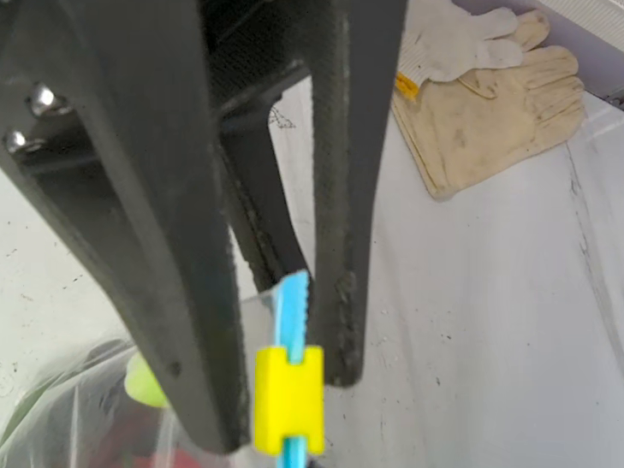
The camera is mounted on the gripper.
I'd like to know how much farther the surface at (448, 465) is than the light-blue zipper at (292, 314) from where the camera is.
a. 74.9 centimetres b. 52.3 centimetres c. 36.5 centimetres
c. 36.5 centimetres
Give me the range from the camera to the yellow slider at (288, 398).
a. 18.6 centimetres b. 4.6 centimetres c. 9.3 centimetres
c. 9.3 centimetres
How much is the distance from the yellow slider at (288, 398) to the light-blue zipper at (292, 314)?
1.2 centimetres
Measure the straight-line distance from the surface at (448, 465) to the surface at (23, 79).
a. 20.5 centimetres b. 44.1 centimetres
b. 44.1 centimetres
